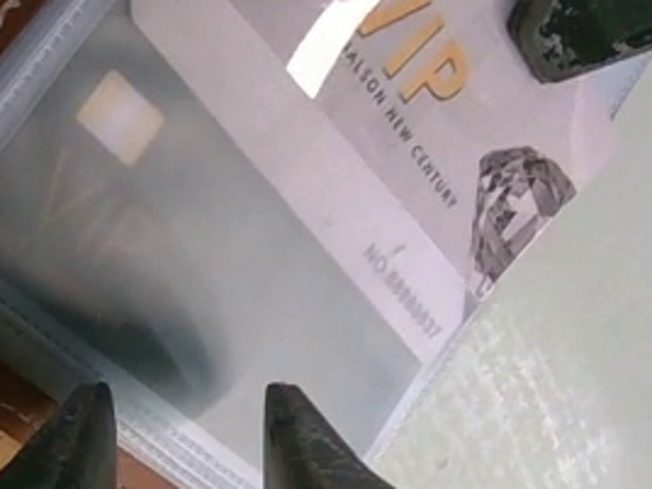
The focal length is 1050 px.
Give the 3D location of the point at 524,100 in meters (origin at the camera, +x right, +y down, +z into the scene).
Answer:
(0.032, -0.023, 0.178)

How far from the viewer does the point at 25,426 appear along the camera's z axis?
0.143 metres

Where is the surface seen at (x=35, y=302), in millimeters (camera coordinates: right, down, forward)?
(-38, 8, 133)

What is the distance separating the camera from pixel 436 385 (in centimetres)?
20.6

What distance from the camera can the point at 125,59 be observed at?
0.440 ft

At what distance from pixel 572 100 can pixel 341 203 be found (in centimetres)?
5.0

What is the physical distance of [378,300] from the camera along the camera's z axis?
17.0 cm

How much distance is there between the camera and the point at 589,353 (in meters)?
0.234

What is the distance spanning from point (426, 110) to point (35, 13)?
0.063 metres

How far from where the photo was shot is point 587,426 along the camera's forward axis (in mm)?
240

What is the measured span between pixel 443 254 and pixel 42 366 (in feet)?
0.234

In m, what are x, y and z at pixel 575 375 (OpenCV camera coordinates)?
(0.053, 0.029, 0.233)

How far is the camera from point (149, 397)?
0.148 m

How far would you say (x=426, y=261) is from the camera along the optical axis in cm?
17.5

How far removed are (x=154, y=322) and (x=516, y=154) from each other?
7.1cm

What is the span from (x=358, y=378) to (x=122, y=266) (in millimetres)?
50

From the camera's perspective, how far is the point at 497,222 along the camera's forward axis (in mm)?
183
